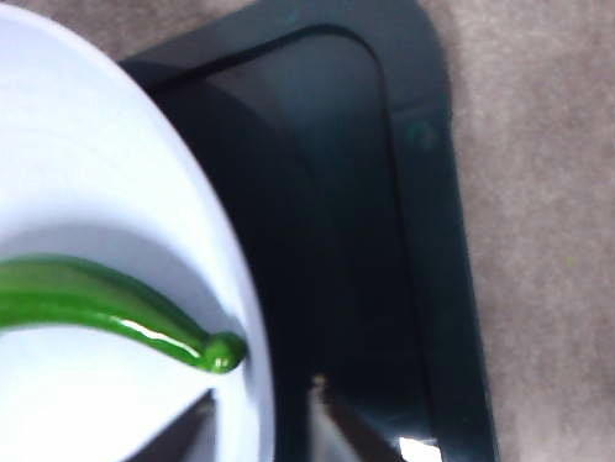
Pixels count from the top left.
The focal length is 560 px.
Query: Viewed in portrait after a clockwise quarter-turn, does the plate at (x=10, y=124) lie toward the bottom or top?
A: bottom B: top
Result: B
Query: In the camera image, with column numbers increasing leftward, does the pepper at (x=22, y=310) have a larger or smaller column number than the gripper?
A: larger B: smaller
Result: A
